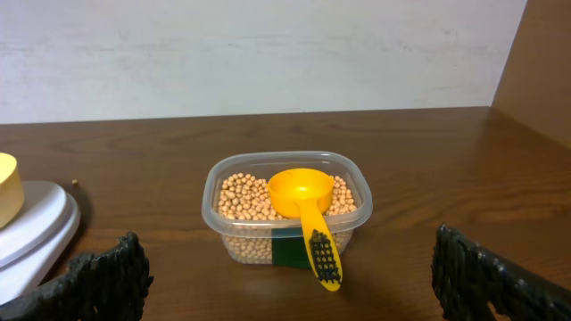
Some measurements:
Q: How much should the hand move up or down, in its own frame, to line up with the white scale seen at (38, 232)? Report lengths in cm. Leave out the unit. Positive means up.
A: -11.1
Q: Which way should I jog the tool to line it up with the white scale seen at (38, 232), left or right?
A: left
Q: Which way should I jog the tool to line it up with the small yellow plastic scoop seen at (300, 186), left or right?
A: right
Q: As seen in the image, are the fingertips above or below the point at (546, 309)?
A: above
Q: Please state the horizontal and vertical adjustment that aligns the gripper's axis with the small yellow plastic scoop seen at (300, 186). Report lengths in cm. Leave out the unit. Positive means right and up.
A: (1.7, -8.3)
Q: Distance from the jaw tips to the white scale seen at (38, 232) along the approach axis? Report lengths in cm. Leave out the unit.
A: 15.2
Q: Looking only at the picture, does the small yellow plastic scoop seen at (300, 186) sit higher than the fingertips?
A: yes
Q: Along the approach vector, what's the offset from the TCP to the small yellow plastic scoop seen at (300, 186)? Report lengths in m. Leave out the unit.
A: 0.196
